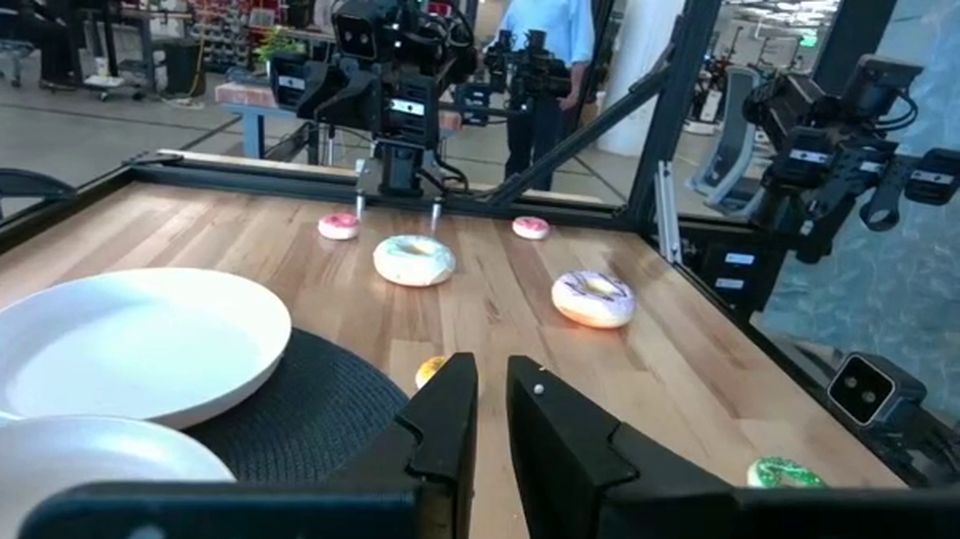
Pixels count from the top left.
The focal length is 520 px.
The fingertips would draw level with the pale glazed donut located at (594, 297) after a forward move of 368 millimetres.
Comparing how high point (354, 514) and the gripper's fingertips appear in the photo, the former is lower.
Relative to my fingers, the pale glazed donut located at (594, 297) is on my right.
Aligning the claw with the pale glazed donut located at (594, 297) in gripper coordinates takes 123 millimetres right and 118 millimetres down.
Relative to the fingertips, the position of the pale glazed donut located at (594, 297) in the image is higher.
